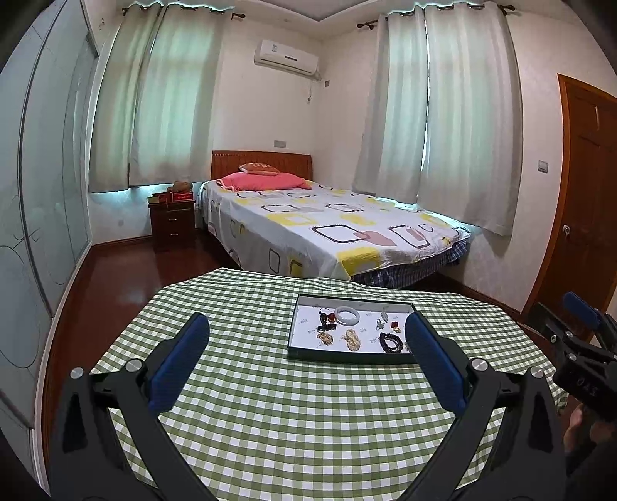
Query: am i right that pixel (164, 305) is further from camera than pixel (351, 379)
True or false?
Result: True.
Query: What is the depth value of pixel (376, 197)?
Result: 7.4 feet.
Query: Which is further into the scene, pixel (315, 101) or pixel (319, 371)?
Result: Pixel (315, 101).
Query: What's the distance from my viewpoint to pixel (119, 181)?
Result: 5.5 feet.
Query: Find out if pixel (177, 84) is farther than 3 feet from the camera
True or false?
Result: True.
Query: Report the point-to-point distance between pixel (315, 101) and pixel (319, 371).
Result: 10.8 feet.
